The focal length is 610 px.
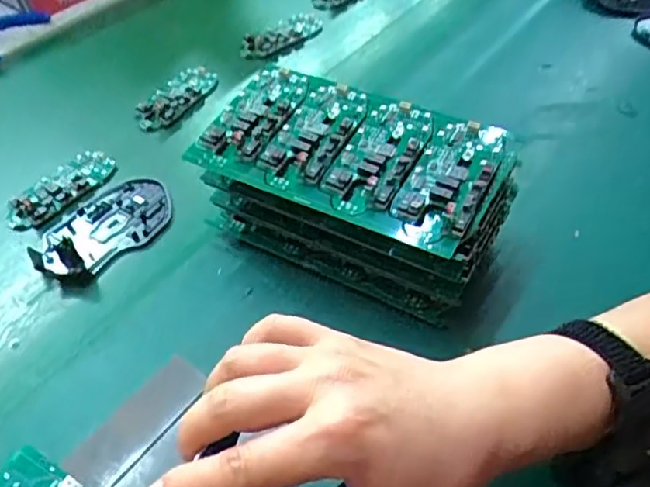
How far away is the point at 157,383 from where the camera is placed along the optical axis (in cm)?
37.7

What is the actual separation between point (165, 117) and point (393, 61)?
0.244 meters

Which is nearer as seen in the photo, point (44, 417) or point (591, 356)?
point (591, 356)

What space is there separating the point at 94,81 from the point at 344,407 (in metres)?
0.583

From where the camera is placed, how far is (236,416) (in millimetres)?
236

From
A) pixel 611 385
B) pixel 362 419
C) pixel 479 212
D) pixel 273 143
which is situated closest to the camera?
pixel 362 419

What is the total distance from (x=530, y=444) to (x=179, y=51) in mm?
608

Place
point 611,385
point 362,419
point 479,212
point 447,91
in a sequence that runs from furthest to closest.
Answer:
1. point 447,91
2. point 479,212
3. point 611,385
4. point 362,419

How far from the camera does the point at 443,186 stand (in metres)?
0.363

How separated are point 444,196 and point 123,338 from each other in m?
0.234

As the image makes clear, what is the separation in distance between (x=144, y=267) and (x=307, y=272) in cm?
12.4

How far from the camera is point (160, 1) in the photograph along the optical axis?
27.99 inches

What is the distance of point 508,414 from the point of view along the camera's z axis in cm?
25.3

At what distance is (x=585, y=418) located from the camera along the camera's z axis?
27.2 centimetres

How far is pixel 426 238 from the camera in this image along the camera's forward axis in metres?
0.352

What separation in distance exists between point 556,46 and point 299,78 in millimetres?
454

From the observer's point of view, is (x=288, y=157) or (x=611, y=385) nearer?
(x=611, y=385)

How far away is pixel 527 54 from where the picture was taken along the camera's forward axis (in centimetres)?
73.2

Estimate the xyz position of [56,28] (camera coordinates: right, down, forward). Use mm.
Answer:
(-297, -238, 679)

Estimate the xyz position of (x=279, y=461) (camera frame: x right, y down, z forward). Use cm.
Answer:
(-1.7, 8.0, 22.5)

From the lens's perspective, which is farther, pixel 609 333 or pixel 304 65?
pixel 304 65

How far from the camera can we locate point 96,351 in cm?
41.1

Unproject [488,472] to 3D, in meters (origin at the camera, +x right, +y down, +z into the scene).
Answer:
(0.067, 0.094, 0.253)
